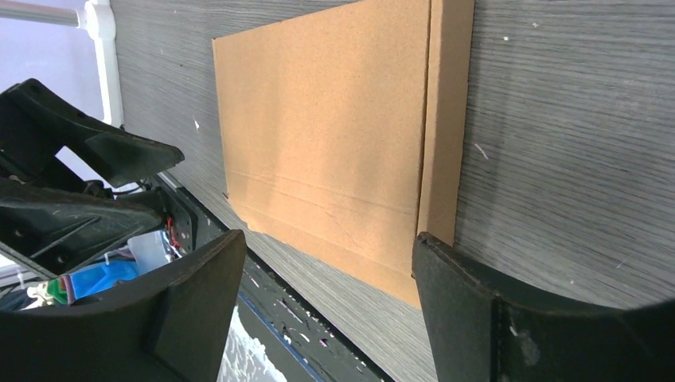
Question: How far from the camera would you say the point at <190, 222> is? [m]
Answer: 0.458 m.

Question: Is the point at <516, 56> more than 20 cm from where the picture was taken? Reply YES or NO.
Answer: NO

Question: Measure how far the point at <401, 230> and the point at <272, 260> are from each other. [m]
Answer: I get 0.197 m.

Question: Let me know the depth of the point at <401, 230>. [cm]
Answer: Somewhere near 17.2 cm.

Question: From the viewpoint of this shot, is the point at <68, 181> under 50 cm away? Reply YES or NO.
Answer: YES

